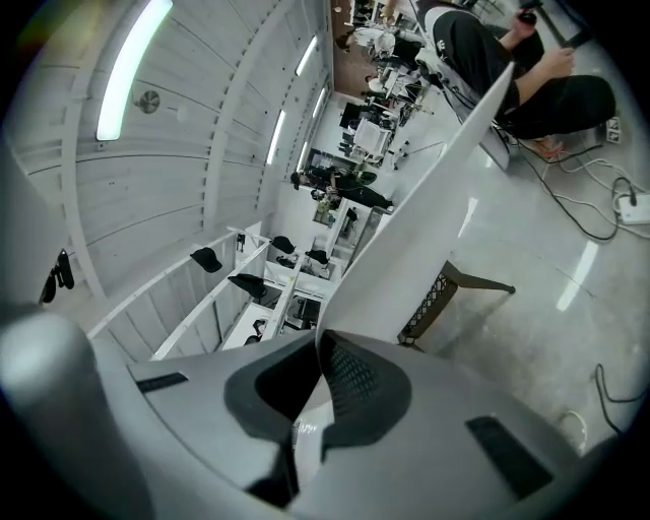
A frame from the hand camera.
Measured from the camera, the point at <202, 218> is 216.6 cm away.
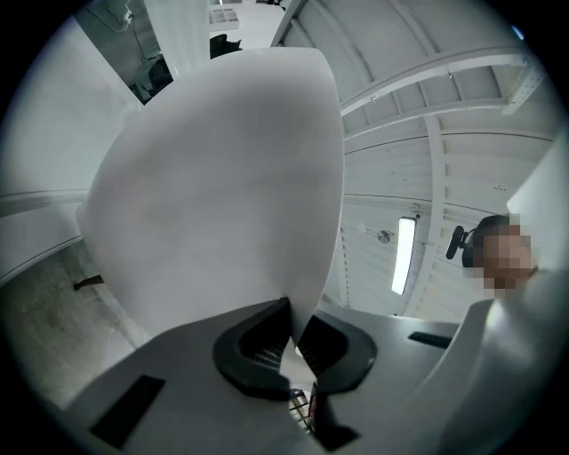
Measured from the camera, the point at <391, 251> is 191.6 cm away.
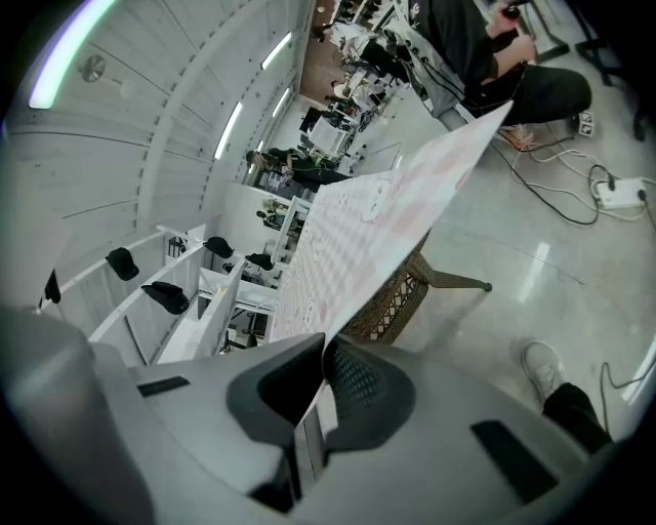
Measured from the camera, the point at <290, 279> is 73.2 cm away.
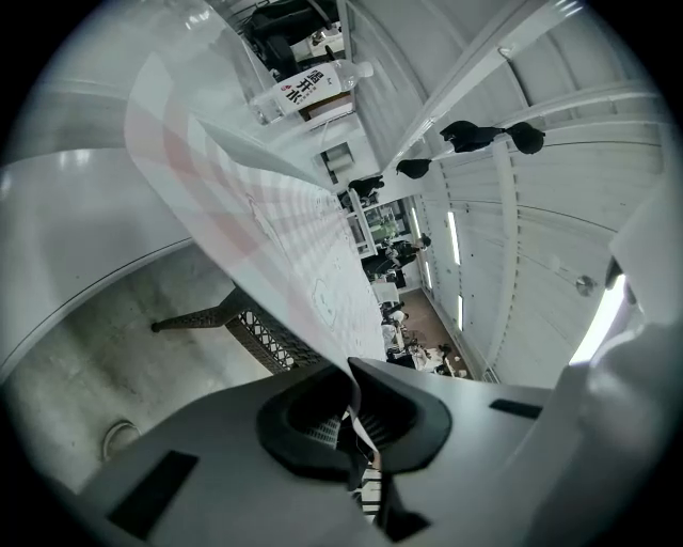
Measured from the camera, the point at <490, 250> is 210.6 cm away.
